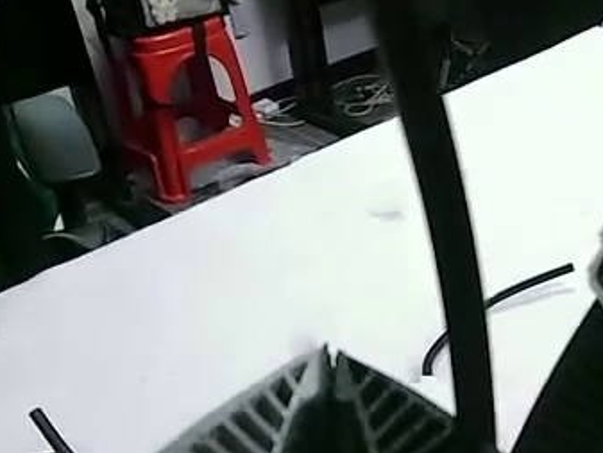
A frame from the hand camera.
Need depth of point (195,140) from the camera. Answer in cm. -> 224.1 cm
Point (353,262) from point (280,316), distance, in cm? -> 6.0 cm
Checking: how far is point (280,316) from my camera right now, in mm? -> 451 mm
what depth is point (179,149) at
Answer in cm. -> 215.8 cm
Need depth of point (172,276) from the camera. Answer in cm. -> 50.7 cm
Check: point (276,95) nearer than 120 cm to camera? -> No
